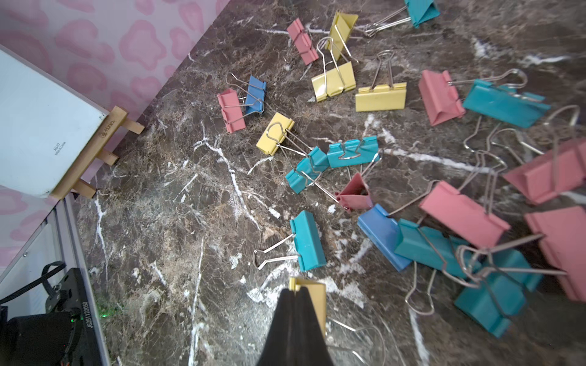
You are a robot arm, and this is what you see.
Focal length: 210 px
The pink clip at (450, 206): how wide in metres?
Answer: around 0.027 m
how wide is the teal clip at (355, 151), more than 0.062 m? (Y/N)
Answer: N
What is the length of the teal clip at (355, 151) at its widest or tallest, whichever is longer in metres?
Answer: around 0.051 m
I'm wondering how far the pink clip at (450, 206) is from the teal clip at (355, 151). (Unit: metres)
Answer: around 0.092 m
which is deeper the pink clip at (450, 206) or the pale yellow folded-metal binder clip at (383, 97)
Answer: the pale yellow folded-metal binder clip
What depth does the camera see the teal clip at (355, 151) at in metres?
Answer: around 0.213 m
